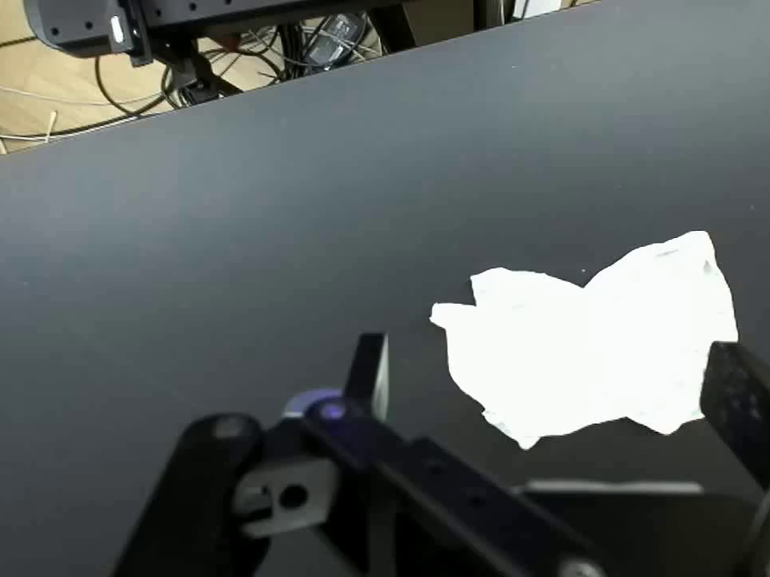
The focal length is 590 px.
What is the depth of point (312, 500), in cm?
11.5
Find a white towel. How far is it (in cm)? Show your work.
Location: (595, 345)
Endpoints: (452, 375), (736, 322)
Span in pixels = sqrt((736 - 452)**2 + (375 - 322)**2) = 289 px
True span ~ 24.2 cm
Depth = focal length * true span / span in pixels = 590 * 24.2 / 289 = 49.4 cm
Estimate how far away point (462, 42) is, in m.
0.486
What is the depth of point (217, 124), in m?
0.505
